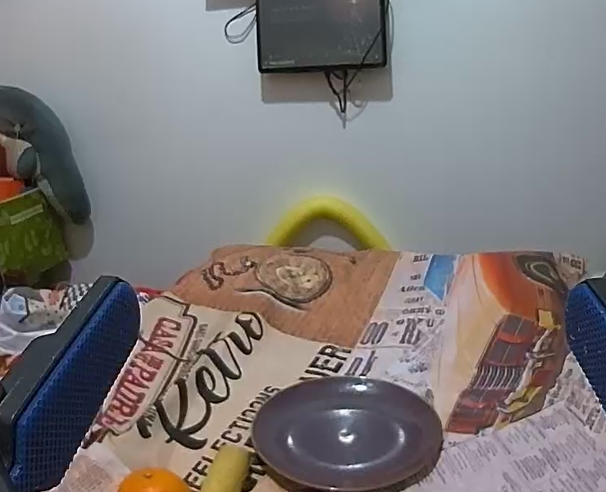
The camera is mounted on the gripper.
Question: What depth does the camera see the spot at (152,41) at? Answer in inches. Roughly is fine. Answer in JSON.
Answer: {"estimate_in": 62}

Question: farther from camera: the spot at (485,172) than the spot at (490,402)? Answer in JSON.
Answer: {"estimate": true}

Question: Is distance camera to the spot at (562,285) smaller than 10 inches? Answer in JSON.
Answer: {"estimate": false}

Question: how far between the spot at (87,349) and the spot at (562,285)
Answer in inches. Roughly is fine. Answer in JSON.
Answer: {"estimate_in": 32}

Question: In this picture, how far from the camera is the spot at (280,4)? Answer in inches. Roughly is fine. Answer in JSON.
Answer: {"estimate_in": 54}

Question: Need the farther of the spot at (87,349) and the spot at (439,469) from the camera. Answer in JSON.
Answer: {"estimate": "spot at (439,469)"}

